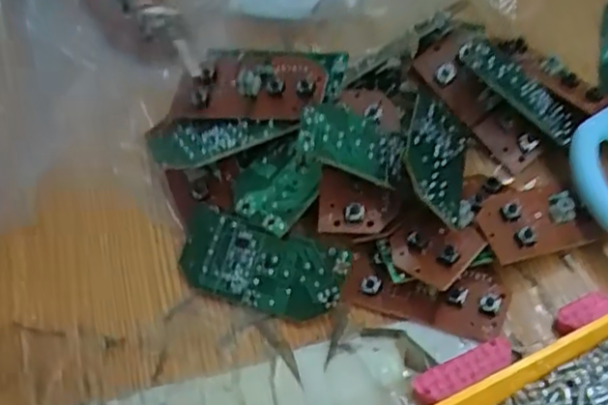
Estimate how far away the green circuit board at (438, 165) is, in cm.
26.5
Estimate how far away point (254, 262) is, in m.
0.258
